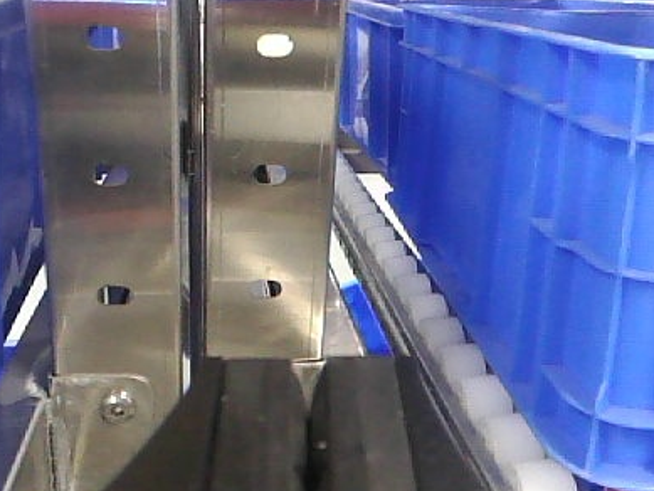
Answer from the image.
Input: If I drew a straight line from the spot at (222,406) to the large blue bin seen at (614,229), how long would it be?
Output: around 226 mm
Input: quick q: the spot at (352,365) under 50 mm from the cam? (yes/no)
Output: no
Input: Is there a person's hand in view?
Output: No, there isn't.
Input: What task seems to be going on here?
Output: Handling bins on a roller rack
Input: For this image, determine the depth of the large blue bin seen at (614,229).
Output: around 293 mm
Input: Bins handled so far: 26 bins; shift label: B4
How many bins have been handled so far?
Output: So far, 26 bins have been handled.
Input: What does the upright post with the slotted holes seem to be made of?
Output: It seems to be made of shiny metal.
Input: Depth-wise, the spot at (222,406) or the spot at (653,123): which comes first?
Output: the spot at (222,406)
